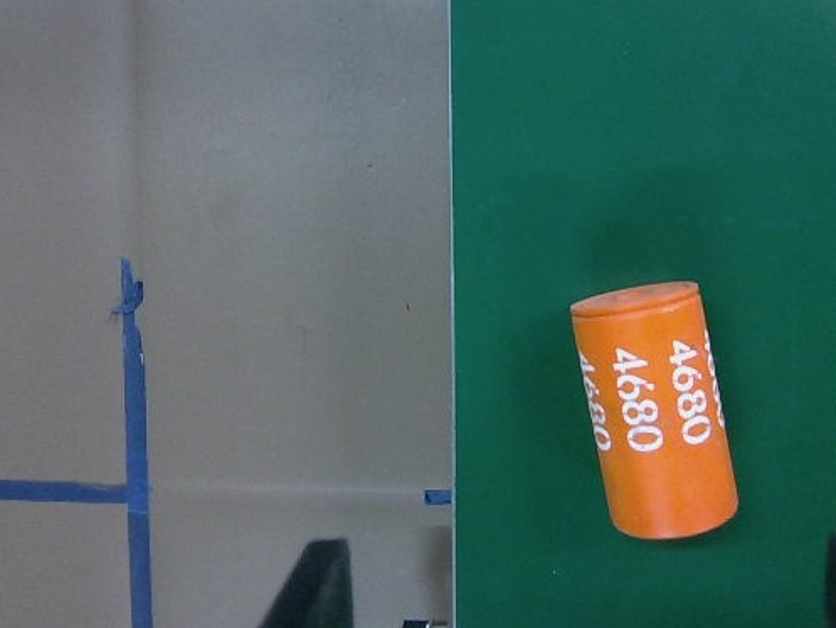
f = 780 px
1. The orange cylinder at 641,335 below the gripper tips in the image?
no
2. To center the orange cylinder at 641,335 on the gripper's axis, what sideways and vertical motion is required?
25 millimetres to the right and 29 millimetres up
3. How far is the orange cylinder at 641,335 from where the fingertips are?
approximately 106 millimetres
